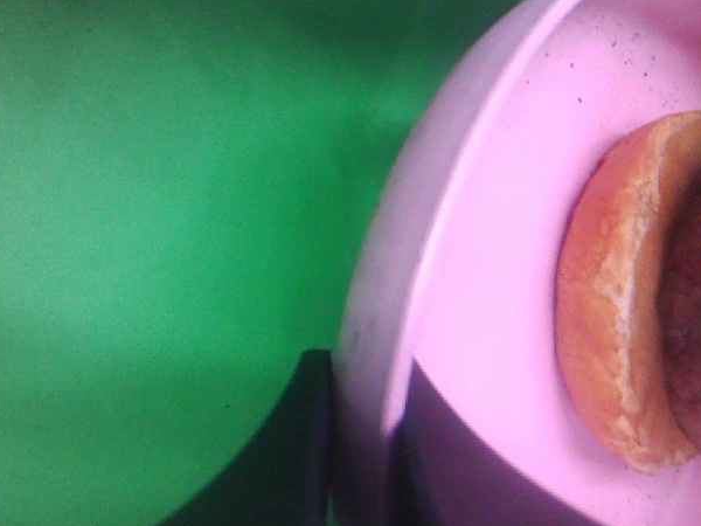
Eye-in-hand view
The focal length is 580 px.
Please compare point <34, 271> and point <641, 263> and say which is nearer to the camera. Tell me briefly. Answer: point <641, 263>
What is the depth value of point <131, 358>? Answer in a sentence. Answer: It's about 215 millimeters away.
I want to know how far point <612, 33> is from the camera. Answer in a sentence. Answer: It's roughly 139 millimeters from the lens.
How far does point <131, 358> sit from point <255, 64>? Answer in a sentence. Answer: It comes to 121 millimeters.
